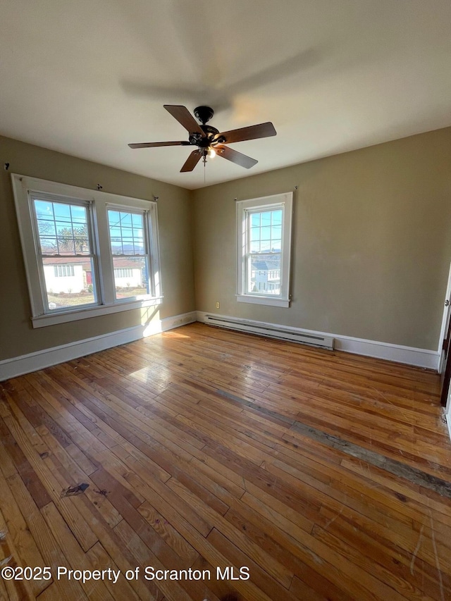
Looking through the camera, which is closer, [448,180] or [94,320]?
[448,180]

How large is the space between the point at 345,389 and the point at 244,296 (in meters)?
2.39

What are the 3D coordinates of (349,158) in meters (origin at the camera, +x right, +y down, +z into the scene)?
(1.68, -1.91, 3.13)

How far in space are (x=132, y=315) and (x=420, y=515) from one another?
13.3ft

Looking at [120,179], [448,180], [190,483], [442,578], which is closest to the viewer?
[442,578]

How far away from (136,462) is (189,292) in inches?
148

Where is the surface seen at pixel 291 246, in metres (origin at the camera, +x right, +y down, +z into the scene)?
(1.07, -0.87, 3.75)

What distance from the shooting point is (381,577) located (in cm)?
104

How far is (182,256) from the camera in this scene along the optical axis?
16.1 ft

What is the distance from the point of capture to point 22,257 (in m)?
2.87

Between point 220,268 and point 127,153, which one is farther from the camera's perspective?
point 220,268

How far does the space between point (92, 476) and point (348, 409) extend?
7.09ft

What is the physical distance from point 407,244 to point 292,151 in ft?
6.26

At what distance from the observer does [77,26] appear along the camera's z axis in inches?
55.5

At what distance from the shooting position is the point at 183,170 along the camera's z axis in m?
2.74

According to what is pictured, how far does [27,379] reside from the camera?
2.83m

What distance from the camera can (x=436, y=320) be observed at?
281 centimetres

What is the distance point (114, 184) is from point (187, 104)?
6.77 feet

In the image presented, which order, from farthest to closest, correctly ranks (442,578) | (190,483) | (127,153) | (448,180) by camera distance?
(127,153)
(448,180)
(190,483)
(442,578)

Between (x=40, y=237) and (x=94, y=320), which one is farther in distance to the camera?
(x=94, y=320)

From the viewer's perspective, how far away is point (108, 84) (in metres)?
1.89

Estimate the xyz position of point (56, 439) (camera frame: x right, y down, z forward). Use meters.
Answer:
(-1.38, 1.13, 1.88)

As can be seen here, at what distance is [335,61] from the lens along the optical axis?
1679 millimetres
